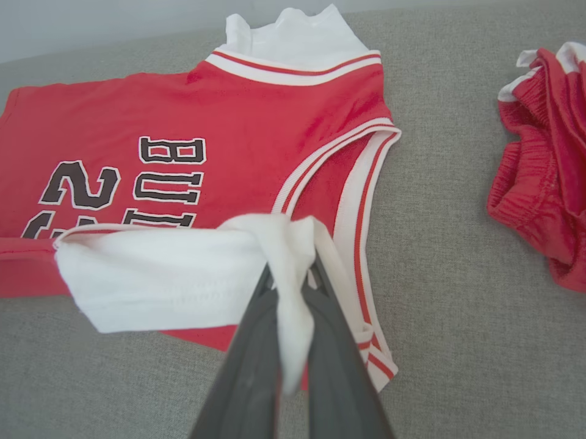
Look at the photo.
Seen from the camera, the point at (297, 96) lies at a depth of 9 inches.
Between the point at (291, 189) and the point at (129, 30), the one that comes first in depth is the point at (291, 189).
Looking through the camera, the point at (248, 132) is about 9 inches away.
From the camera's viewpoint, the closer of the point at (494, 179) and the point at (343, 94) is the point at (494, 179).
